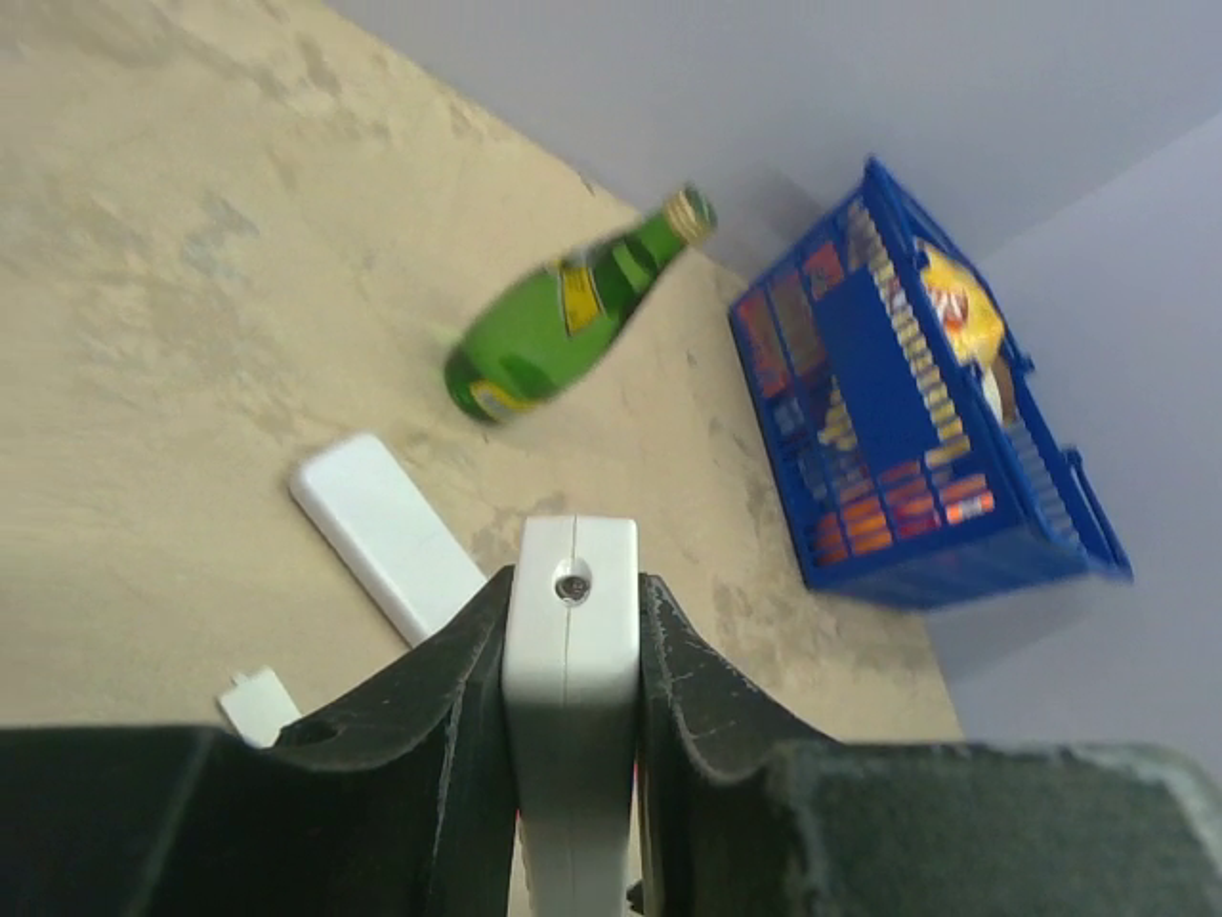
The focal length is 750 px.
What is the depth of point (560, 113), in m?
0.655
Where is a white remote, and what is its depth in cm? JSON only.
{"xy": [354, 491], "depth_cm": 35.4}
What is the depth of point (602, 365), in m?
0.589
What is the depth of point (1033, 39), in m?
0.667
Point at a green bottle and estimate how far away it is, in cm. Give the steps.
Position in the image: (545, 333)
Opposite edges: (553, 264), (612, 342)
Apparent size = √((612 − 553)² + (342 − 264)²) = 98 px
True size ≈ 5.2 cm
Depth = focal length × true size ÷ apparent size = 750 × 5.2 ÷ 98 = 39.8 cm
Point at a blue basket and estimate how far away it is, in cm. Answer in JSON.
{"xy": [923, 501], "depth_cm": 59.5}
